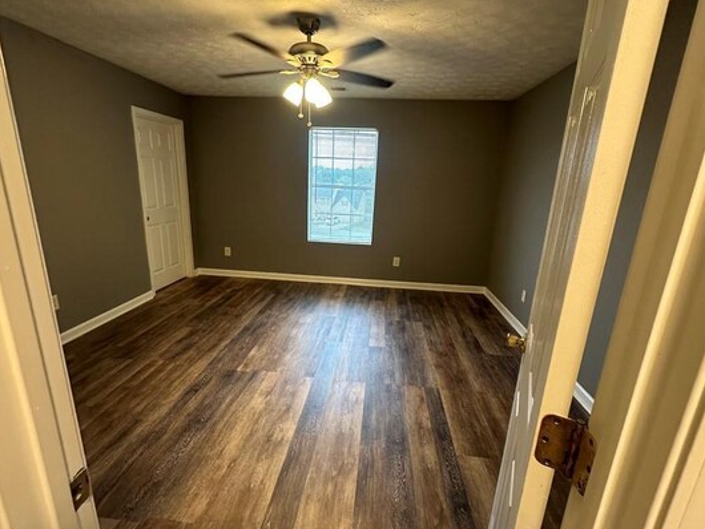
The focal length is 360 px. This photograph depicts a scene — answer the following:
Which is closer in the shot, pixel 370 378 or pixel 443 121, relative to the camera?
pixel 370 378

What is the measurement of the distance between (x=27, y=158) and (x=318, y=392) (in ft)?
8.78

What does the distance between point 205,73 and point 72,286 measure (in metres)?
2.28

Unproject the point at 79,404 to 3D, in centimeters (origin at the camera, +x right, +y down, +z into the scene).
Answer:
(-169, 87, 218)

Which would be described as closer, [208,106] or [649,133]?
[649,133]

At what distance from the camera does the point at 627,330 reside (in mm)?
450

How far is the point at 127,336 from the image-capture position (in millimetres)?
3117

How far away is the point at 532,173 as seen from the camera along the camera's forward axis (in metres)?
3.51

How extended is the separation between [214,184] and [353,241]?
198 cm

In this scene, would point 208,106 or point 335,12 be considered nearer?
point 335,12

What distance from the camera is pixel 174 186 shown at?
4474 mm

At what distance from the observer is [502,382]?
2.65m

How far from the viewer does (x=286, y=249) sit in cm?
489

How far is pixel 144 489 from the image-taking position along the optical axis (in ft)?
5.34

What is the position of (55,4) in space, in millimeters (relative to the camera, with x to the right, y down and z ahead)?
(-1776, -1548, 2163)

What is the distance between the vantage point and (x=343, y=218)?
4831 mm

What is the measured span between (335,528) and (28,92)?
11.2ft

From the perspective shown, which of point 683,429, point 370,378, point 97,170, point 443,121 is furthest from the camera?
point 443,121

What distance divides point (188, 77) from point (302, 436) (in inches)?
140

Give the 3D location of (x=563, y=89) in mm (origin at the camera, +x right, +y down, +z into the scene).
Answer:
(1678, -1391, 2941)

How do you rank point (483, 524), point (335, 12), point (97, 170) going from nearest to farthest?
point (483, 524) → point (335, 12) → point (97, 170)

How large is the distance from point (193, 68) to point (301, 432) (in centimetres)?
324

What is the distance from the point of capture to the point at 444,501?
5.37 ft
